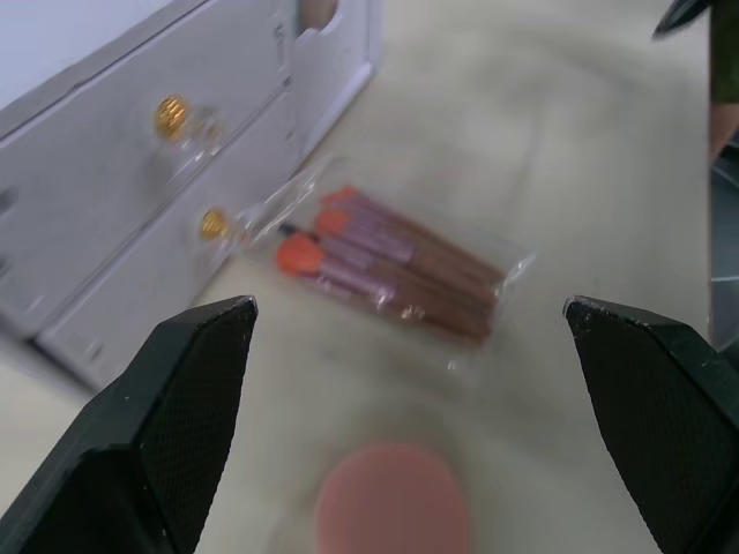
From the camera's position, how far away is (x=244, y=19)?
0.162 m

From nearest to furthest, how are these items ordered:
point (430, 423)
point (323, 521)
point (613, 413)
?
point (613, 413) < point (323, 521) < point (430, 423)

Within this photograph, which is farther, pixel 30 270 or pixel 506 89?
pixel 506 89

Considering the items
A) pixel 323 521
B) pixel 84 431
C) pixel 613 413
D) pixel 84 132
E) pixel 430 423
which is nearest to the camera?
pixel 84 431

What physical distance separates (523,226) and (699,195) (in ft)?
0.397

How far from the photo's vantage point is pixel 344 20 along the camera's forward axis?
252 mm

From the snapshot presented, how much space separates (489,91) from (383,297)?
0.196 metres

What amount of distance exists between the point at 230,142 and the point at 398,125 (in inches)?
5.68

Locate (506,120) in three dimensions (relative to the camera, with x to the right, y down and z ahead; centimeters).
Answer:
(9.3, -10.2, 30.6)

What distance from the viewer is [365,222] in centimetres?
24.0

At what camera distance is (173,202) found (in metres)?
0.162

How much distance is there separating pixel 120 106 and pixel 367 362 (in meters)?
0.132

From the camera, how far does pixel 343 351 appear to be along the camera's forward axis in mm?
202

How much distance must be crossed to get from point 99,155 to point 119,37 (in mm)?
32

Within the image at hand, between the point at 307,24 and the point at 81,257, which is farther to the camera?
the point at 307,24

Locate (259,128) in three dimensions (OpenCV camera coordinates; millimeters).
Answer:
(-48, -63, 199)

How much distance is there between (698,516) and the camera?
61 millimetres

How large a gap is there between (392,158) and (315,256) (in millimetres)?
91

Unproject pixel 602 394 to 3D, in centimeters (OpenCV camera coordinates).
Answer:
(4.4, 2.3, 8.5)

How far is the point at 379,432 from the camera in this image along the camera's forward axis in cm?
18.1

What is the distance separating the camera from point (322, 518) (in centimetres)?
15.1

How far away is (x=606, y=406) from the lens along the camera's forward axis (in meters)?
0.084

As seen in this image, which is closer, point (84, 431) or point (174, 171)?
point (84, 431)
